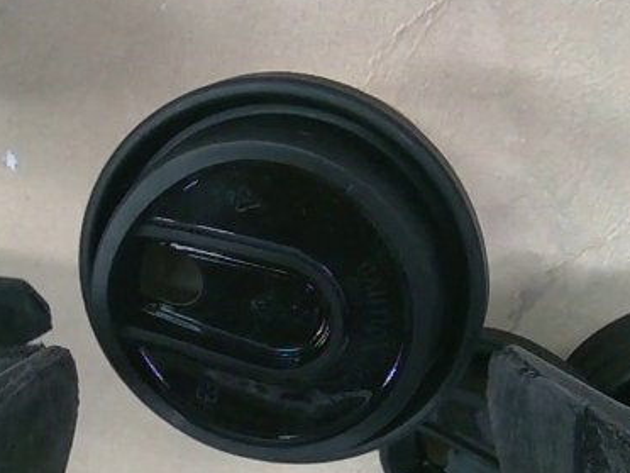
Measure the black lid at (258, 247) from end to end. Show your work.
True size ≈ 8.3 cm
Opposite edges: (131, 134), (430, 399)
Size in the image = √((430 - 131)² + (399 - 134)²) = 400 px
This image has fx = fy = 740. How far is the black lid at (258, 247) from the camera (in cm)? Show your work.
Distance from the camera = focal length × true size / size in the image = 740 × 8.3 / 400 = 15.4 cm
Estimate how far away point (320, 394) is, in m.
0.153
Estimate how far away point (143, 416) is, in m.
0.296
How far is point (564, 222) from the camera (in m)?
0.231
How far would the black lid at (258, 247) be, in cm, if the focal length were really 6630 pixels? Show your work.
Distance from the camera = focal length × true size / size in the image = 6630 × 8.3 / 400 = 137.6 cm
